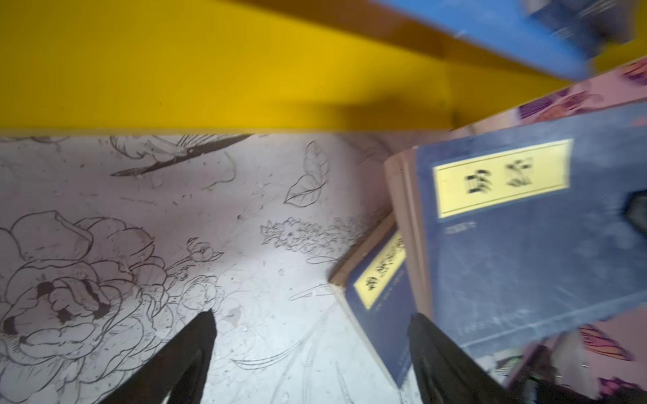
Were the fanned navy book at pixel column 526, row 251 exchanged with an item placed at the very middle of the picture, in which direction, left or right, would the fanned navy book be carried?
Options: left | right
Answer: left
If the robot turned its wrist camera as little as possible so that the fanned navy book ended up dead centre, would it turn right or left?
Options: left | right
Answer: right
